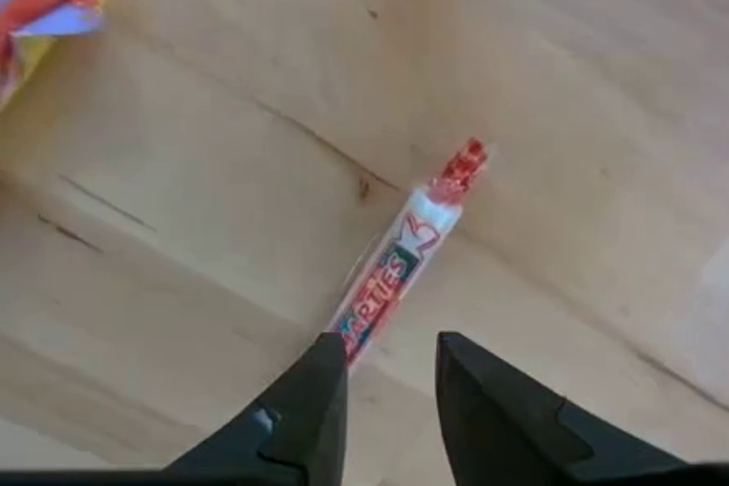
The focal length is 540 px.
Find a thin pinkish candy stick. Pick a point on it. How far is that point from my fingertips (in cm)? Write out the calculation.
Where the fingertips would meet: pixel (403, 362), depth ≈ 10.9 cm
Thin pinkish candy stick: pixel (402, 258), depth ≈ 13.2 cm
Forward = object depth − fingertip depth = 13.2 − 10.9 = 2.3 cm
Right of the fingertips ≈ 0.2 cm
Down from the fingertips ≈ -2.1 cm
Distance = √(forward² + right² + down²) = √(2.3² + 0.2² + (-2.1)²) = 3.1 cm
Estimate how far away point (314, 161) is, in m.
0.13
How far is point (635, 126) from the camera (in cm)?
12.3
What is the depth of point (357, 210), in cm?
13.3
